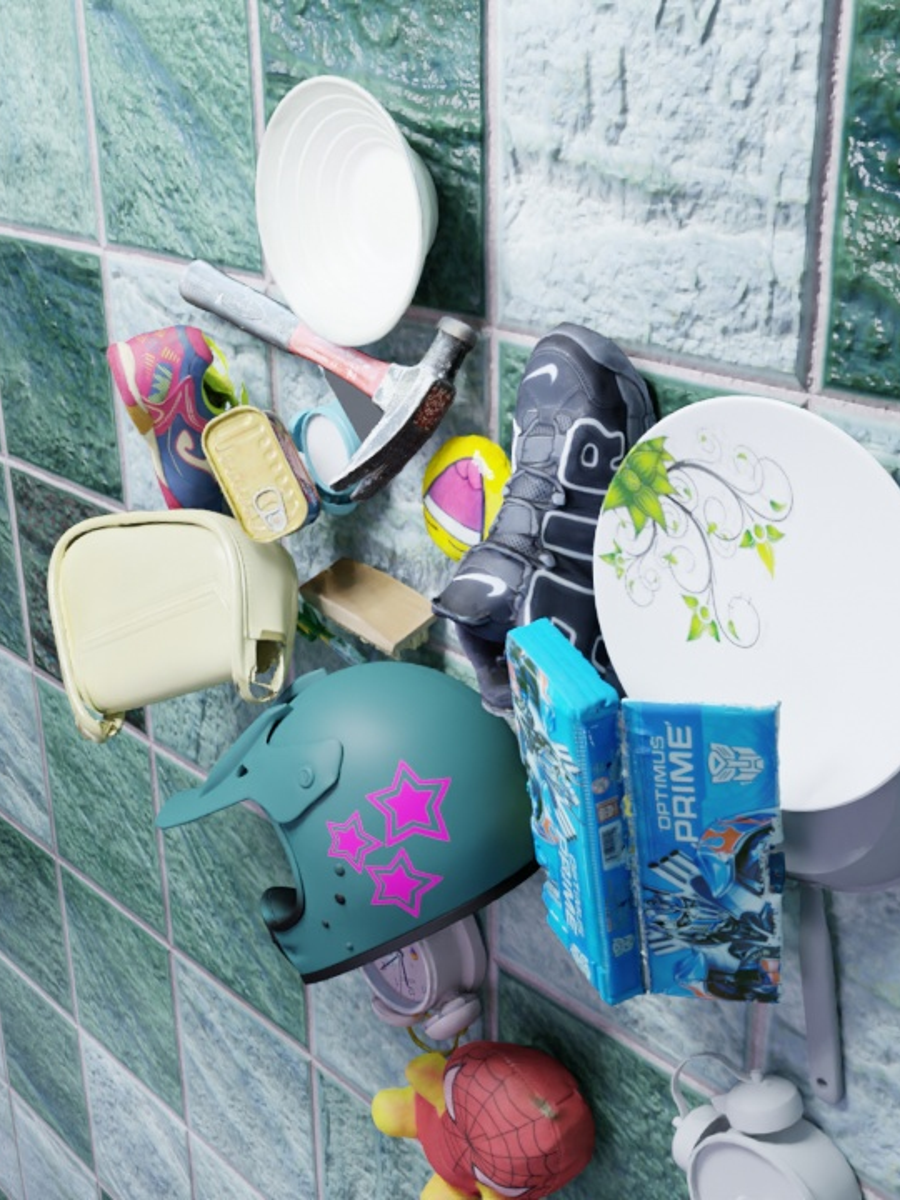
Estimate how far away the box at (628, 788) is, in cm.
89.4
